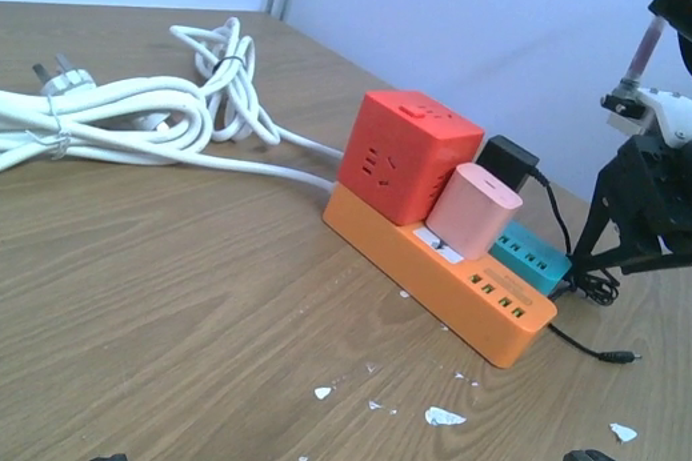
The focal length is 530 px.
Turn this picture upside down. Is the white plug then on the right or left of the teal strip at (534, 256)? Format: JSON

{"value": "right"}

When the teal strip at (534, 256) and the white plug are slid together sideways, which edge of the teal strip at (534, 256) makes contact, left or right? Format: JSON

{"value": "left"}

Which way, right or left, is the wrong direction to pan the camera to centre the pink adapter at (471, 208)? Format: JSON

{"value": "left"}

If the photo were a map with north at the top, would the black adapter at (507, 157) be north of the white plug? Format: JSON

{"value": "no"}

